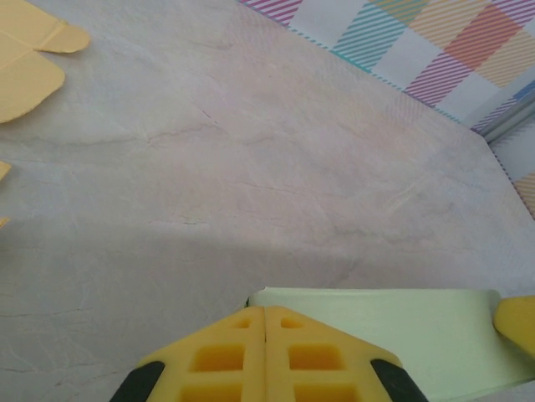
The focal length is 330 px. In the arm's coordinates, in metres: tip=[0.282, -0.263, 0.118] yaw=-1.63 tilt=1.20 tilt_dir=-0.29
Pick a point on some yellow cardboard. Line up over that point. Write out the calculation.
Yellow cardboard: pixel (30, 77)
Going straight down, the gripper lands at: (159, 385)
Gap right in the picture ≈ -0.124 m
Gap up in the picture ≈ 0.173 m
Picture right, in the arm's axes = (cos(yaw), sin(yaw)) = (cos(-1.63), sin(-1.63)) = (-0.059, -0.998)
Picture up, in the arm's axes = (-sin(yaw), cos(yaw)) = (0.998, -0.059)
Move = gap right * picture right + gap up * picture up = -0.124 * (-0.059, -0.998) + 0.173 * (0.998, -0.059) = (0.180, 0.114) m
Goal = tip + move = (0.282, -0.263) + (0.180, 0.114) = (0.462, -0.149) m
Length of the move = sqrt(0.180^2 + 0.114^2) = 0.213 m
Lined up before the move (within 0.02 m)? 0.213 >= 0.02, so no
